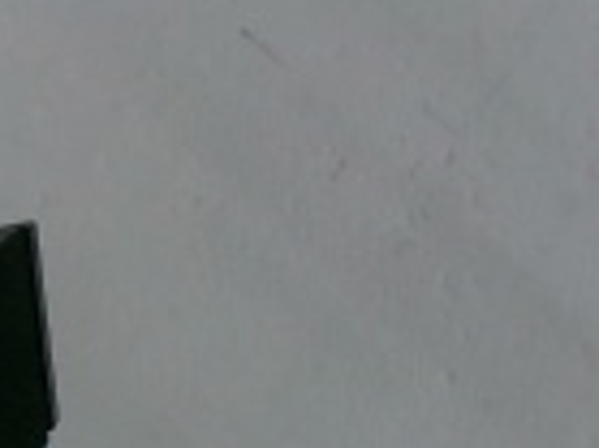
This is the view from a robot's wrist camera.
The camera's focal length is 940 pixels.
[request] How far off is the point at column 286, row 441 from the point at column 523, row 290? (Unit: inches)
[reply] 3.0 inches
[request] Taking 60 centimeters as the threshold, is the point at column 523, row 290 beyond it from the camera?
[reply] No
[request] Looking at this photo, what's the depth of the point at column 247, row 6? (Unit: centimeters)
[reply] 25.8 centimeters
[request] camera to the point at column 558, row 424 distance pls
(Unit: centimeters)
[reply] 25.5 centimeters
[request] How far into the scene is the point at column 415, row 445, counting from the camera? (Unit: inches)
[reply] 10.0 inches
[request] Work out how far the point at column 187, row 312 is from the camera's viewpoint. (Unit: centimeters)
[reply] 25.5 centimeters
